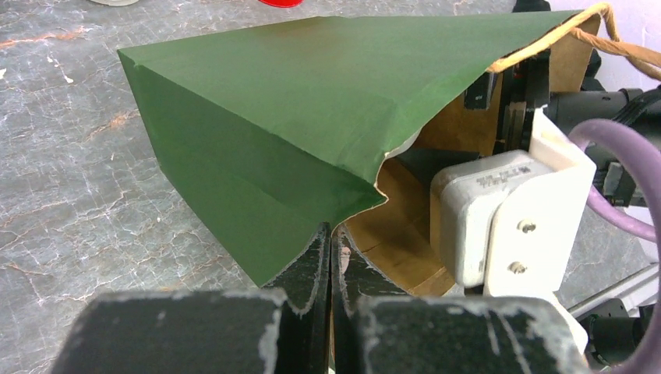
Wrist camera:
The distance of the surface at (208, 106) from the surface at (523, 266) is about 15.4 cm.
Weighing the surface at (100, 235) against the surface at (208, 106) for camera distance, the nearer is the surface at (208, 106).
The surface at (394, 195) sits 25.7 cm from the camera.
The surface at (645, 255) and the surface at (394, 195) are 68.9 cm apart.
